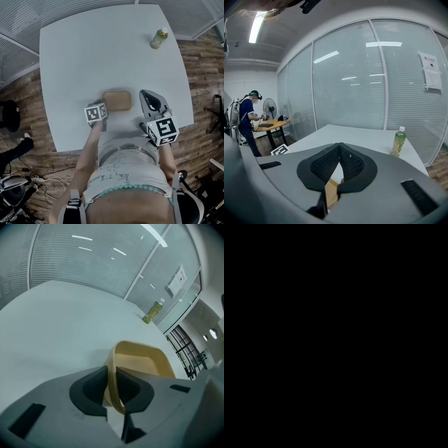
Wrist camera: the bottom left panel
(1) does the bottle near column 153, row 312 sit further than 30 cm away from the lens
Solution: Yes
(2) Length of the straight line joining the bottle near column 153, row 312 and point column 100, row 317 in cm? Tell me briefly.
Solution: approx 38.5 cm
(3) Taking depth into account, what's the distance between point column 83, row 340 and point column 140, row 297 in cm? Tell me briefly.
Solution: I get 92.0 cm.
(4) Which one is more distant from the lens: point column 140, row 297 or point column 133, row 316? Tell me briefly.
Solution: Point column 140, row 297 sits farther back.
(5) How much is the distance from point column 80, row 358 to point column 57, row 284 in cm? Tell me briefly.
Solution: Around 58.8 cm.
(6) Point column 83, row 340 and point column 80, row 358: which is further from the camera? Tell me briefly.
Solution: Point column 83, row 340.
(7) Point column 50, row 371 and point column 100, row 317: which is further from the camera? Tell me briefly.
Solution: That's point column 100, row 317.
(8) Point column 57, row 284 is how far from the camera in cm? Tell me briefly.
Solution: Close to 32.3 cm.
